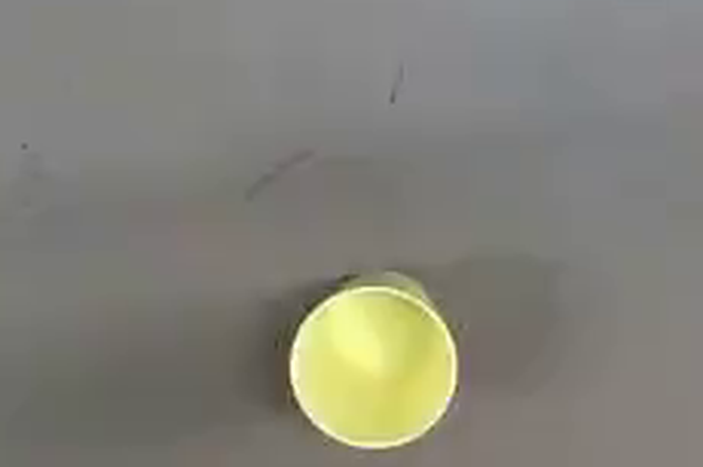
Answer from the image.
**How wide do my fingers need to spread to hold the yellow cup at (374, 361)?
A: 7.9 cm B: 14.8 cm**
A

